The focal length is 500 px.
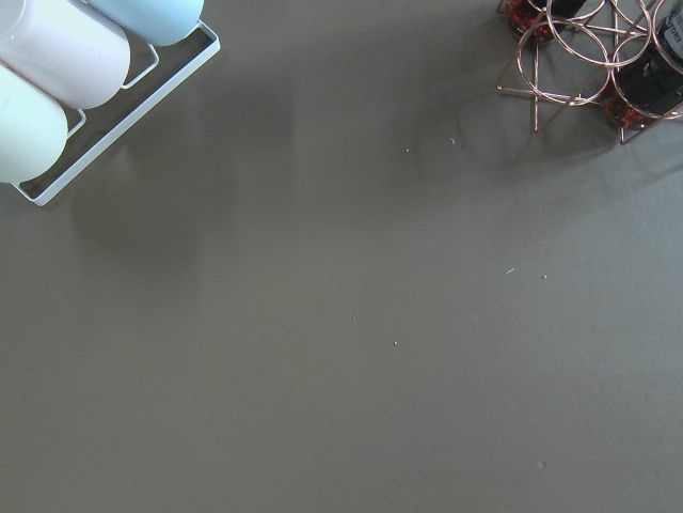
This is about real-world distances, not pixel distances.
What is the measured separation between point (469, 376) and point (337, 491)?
0.485 ft

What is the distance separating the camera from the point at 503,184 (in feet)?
1.572

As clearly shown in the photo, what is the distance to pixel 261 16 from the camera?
19.66 inches

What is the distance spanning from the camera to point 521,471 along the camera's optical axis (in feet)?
1.390

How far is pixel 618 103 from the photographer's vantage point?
0.476 meters

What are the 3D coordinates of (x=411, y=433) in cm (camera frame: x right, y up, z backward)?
(5.9, -14.8, -42.4)

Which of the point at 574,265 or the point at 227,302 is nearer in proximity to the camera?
the point at 227,302

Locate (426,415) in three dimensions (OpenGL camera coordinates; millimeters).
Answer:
(73, -134, -428)

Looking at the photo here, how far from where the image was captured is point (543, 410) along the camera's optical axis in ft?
1.430

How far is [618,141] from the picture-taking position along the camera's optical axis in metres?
0.497

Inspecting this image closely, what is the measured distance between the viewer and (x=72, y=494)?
0.396 metres

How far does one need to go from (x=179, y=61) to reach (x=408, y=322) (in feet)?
1.087

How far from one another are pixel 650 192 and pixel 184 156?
17.82 inches

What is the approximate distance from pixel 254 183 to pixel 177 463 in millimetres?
250

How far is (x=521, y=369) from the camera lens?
1.451 ft

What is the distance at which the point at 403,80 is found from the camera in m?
0.495

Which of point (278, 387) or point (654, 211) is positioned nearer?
point (278, 387)

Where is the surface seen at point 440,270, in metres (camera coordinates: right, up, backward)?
(0.090, -0.011, -0.456)

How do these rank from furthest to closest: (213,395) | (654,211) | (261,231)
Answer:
(654,211)
(261,231)
(213,395)

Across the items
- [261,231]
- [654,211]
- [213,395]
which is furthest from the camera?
[654,211]

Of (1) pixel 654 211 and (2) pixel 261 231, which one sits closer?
(2) pixel 261 231

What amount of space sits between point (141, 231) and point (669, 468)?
1.679 feet

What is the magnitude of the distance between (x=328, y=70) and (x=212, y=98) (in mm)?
116
